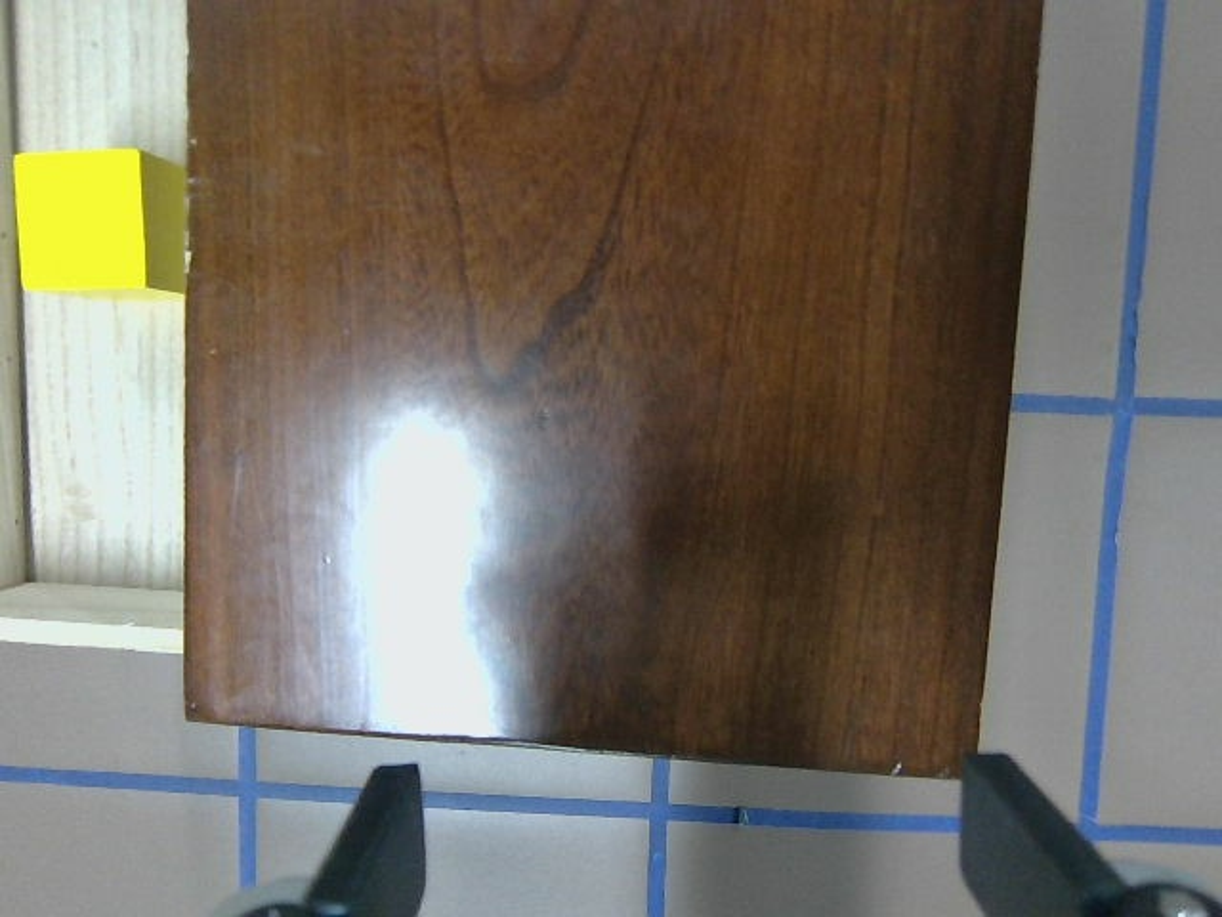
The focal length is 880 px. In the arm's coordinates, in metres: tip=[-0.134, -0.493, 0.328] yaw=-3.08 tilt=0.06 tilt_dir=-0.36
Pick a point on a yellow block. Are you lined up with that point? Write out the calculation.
Yellow block: at (100, 211)
Going straight down, the gripper lands at: (675, 610)
Gap right in the image ~ -0.230 m
Gap up in the image ~ 0.145 m
Image right, in the arm's axes = (cos(yaw), sin(yaw)) = (cos(-3.08), sin(-3.08)) = (-0.998, -0.062)
Image up, in the arm's axes = (-sin(yaw), cos(yaw)) = (0.062, -0.998)
Move = gap right * image right + gap up * image up = -0.230 * (-0.998, -0.062) + 0.145 * (0.062, -0.998) = (0.239, -0.130) m
Target = tip + move = (-0.134, -0.493) + (0.239, -0.130) = (0.105, -0.623) m
Distance to move = sqrt(0.239**2 + (-0.130)**2) = 0.272 m
Lined up (within 0.02 m)? 0.272 >= 0.02, so no
